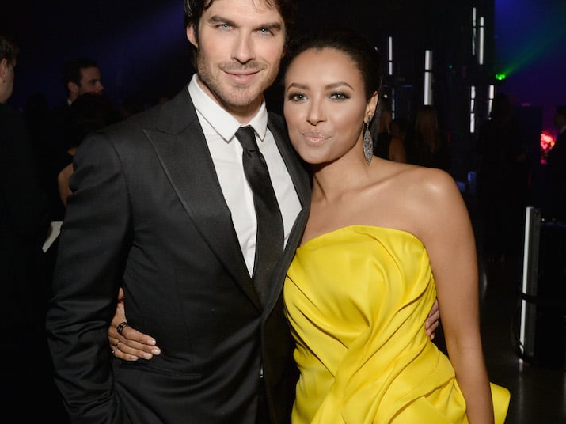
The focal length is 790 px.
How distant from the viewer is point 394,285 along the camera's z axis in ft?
5.73

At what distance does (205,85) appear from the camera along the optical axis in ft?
5.94

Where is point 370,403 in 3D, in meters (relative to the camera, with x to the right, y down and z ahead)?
(0.19, 0.41, 1.68)

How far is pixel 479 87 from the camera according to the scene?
44.6ft

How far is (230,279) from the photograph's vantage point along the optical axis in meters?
1.65

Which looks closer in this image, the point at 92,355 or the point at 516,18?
the point at 92,355

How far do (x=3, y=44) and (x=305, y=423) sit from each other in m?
1.92

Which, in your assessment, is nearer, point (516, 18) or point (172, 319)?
point (172, 319)

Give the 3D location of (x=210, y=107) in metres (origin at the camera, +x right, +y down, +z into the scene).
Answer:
(-0.16, -0.23, 1.78)

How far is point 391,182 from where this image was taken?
6.10 feet

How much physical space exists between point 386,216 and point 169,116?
54cm

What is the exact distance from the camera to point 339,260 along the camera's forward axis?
1770mm

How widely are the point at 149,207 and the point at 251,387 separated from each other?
46cm

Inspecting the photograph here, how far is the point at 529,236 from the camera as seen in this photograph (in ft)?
15.6

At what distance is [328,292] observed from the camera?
69.7 inches

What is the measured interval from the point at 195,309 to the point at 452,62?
14.0 meters

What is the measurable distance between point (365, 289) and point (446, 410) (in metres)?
0.32

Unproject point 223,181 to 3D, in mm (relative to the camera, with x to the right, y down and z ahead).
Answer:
(-131, -67, 1761)

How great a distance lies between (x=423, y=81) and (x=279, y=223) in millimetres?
14339

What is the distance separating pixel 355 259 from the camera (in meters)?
1.76

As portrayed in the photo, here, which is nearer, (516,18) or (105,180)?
(105,180)
